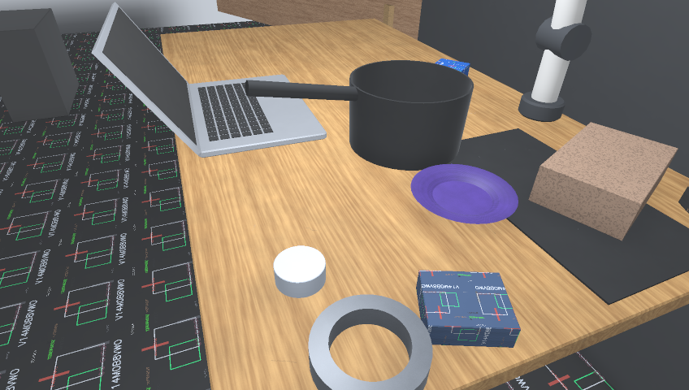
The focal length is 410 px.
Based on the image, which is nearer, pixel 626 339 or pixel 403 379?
pixel 403 379

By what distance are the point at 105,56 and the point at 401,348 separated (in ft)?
1.743

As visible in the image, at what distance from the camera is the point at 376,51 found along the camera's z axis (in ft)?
3.921

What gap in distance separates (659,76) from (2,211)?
2.262 metres

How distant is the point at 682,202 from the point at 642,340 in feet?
1.970

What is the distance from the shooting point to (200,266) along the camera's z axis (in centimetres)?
48.0

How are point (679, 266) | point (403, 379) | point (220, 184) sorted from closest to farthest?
point (403, 379)
point (679, 266)
point (220, 184)

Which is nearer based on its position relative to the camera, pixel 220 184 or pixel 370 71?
pixel 220 184

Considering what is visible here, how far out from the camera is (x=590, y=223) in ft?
1.788

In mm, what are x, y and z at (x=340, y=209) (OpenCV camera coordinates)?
(-5, 20, 574)

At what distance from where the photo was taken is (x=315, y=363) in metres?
0.354

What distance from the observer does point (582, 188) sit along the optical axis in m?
0.533

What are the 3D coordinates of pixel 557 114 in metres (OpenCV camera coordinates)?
(0.421, -0.160, 0.811)

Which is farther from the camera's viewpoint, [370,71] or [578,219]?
[370,71]

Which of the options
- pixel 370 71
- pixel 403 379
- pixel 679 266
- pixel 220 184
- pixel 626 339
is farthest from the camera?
pixel 626 339

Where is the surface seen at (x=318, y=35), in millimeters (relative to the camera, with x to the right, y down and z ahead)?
(-83, -517, 1331)

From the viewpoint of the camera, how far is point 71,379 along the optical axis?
1112 millimetres

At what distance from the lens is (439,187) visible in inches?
24.08

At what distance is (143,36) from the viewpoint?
81.7 cm

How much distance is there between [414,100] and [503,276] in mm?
418

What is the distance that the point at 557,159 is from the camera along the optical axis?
22.58 inches

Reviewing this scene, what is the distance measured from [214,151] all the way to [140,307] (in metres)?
0.881

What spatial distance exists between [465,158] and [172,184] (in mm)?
1552
